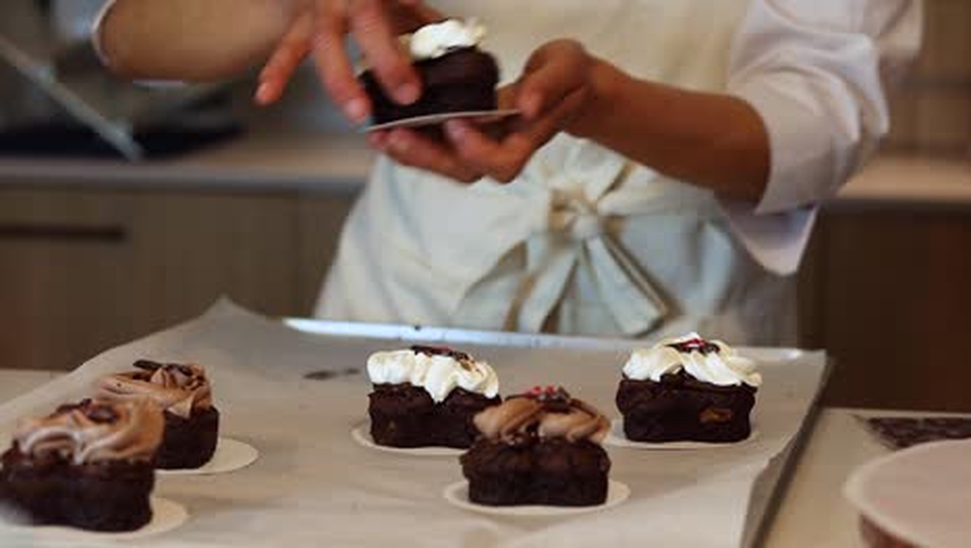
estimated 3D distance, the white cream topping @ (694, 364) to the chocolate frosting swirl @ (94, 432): 0.4m
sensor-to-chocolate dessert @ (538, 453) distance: 1.4m
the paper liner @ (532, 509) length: 0.1m
